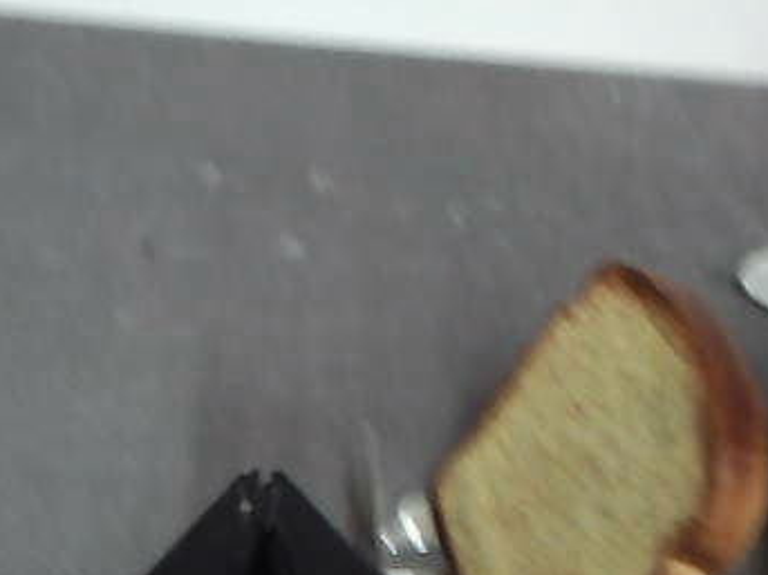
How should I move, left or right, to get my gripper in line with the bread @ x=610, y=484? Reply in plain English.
Right, judging by the image.

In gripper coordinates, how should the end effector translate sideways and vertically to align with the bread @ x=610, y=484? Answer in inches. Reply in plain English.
It's 3.9 inches to the right and 3.2 inches down.

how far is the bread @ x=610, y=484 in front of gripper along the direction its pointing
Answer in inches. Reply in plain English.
6.0 inches in the pointing direction.

